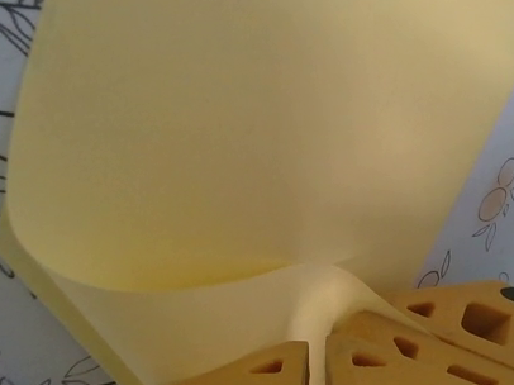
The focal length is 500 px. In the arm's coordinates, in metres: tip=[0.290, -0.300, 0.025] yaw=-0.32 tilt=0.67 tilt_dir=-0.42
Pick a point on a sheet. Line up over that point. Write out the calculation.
Sheet: pixel (288, 62)
Going straight down, the gripper lands at: (283, 327)
Error right in the image ≈ 0.007 m
Error up in the image ≈ 0.053 m
Image right, in the arm's axes = (cos(yaw), sin(yaw)) = (cos(-0.32), sin(-0.32)) = (0.949, -0.315)
Image up, in the arm's axes = (-sin(yaw), cos(yaw)) = (0.315, 0.949)
Move = error right × image right + error up × image up = 0.007 × (0.949, -0.315) + 0.053 × (0.315, 0.949) = (0.023, 0.048) m
Goal = tip + move = (0.290, -0.300) + (0.023, 0.048) = (0.313, -0.252) m
Distance to move = √(0.023² + 0.048²) = 0.053 m
Lined up before moving (within 0.02 m)? 0.053 ≥ 0.02, so no
